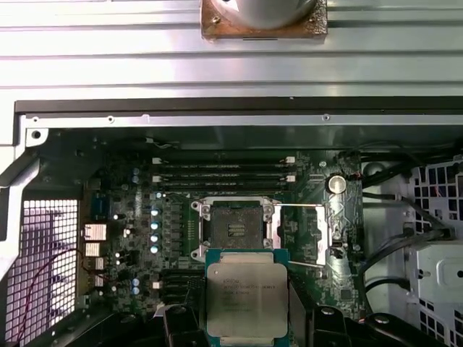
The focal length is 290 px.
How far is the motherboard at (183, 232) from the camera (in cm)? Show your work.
Physical span ≈ 29.8 cm
Opposite edges: (86, 231), (362, 234)
Span in pixels = sqrt((362 - 86)^2 + (234 - 231)^2) = 276 px
Distance from the camera = focal length * physical span / span in pixels = 290 * 29.8 / 276 = 31.3 cm
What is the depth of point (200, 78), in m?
0.358
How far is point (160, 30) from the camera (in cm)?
36.4
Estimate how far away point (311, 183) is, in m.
0.327
